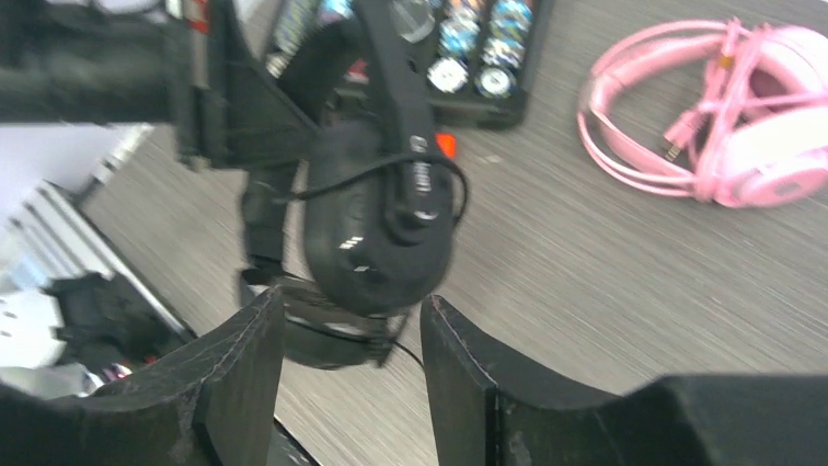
- How far must I push the gripper forward so the fingertips line up with the headset at 383,218?
- 4.7 cm
- How far am I from the pink headphones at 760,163, measured at the fingertips?
- 41.5 cm
- Side of the headset at 383,218 with respect to the end effector: left or right?
- right
